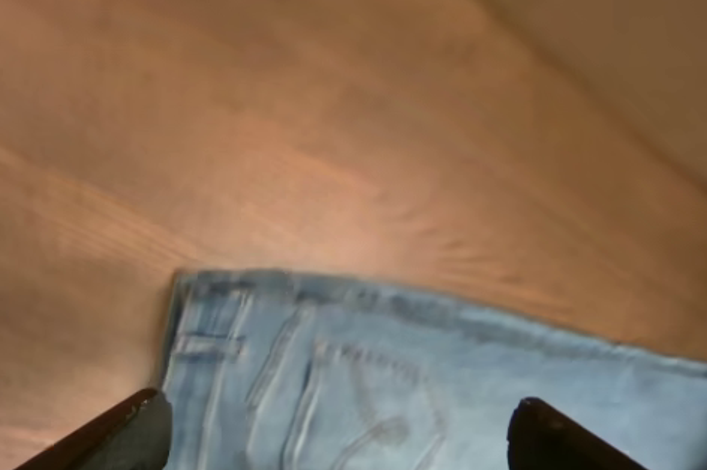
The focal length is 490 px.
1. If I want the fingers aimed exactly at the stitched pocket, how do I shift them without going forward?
Right: 1.9 centimeters / down: 27.6 centimeters.
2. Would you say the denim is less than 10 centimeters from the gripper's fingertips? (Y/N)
N.
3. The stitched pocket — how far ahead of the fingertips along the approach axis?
About 24.3 centimeters.
